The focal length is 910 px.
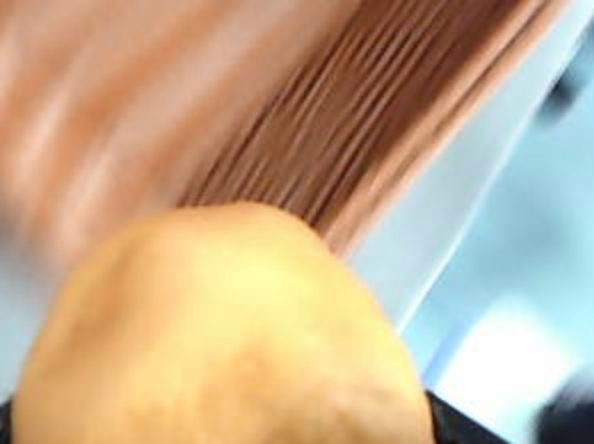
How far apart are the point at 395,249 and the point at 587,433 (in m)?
0.129

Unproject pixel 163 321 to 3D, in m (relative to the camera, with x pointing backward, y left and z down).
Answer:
(-0.107, 0.016, 0.012)

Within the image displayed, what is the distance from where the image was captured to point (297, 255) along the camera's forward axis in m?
0.121

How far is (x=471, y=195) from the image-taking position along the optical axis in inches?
20.19

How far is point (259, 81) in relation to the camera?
13.53 inches

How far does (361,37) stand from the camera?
35.5cm

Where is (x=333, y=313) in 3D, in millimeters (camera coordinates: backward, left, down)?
(-113, -4, 11)

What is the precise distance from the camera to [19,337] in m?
0.338

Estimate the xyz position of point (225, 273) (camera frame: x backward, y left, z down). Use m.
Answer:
(-0.113, 0.009, 0.006)

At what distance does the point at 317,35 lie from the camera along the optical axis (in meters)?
0.358

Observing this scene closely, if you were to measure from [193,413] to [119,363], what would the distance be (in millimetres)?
11

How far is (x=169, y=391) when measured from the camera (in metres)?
0.101

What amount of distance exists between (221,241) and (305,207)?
0.203m

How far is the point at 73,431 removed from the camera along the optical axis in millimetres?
101

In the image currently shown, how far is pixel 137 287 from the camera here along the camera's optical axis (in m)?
0.113

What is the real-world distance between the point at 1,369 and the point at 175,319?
0.247 m

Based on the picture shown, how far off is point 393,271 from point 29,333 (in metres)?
0.192

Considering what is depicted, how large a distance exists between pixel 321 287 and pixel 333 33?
0.257 meters
